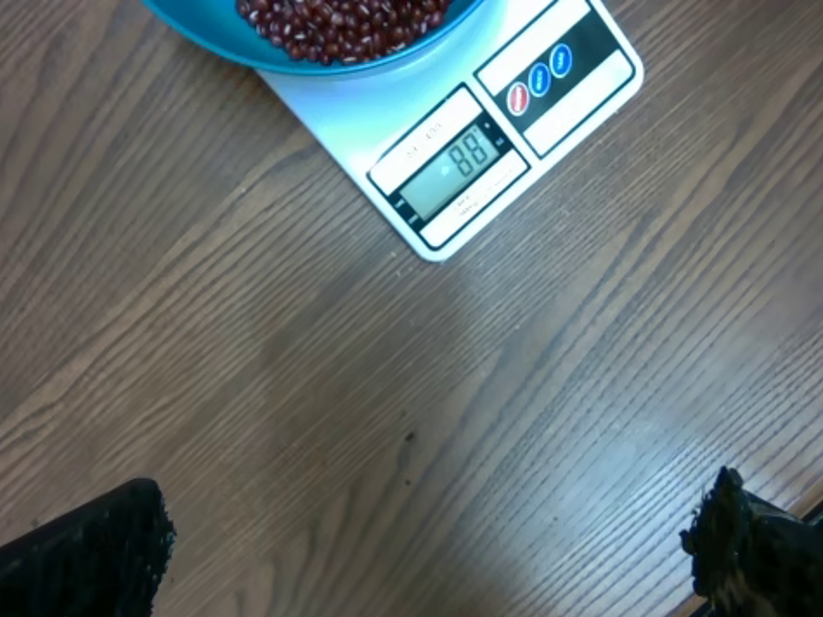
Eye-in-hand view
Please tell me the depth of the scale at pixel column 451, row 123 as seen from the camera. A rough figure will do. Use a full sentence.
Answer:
As far as I can tell, the scale is 28 centimeters from the camera.
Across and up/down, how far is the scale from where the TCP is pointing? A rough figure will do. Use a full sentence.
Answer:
The horizontal and vertical correction to target the scale is 0 centimeters right and 3 centimeters up.
